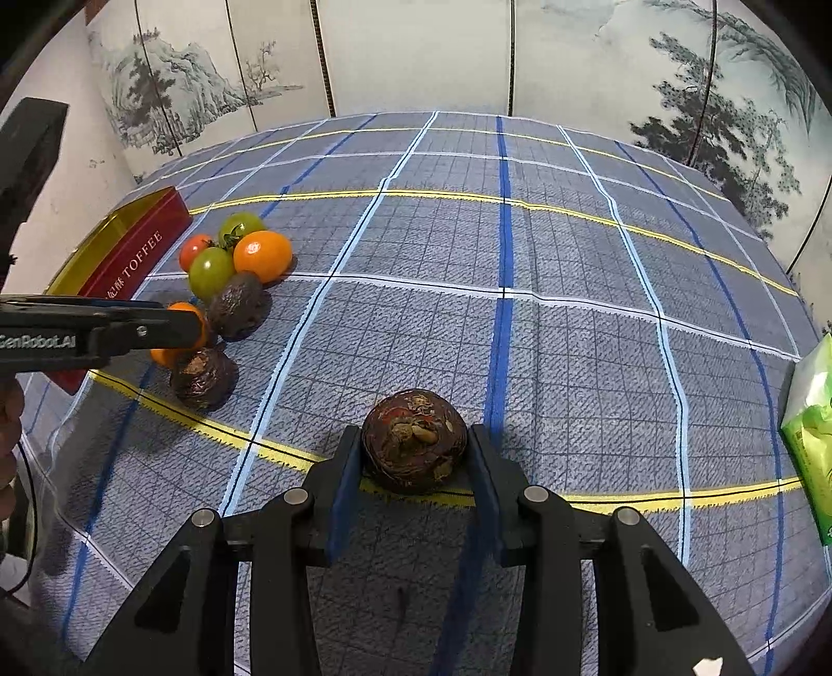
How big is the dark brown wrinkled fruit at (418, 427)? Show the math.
Real size ~ 3.9 cm
Endpoints: (385, 487), (437, 394)
Size in the image = sqrt((437 - 385)**2 + (487 - 394)**2) = 107 px
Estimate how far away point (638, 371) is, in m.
0.137
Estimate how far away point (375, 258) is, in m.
0.196
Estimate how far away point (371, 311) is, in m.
0.170
